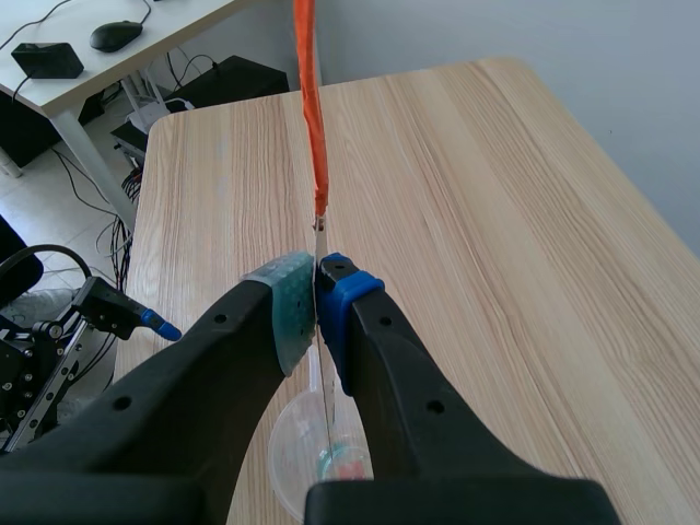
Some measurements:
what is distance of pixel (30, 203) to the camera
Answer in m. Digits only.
1.561
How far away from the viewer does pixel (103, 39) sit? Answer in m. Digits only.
0.783
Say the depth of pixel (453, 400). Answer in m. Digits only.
0.068
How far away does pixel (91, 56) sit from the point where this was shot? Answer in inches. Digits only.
31.1
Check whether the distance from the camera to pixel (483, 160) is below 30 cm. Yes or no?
no
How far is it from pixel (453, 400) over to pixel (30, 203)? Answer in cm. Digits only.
194.5
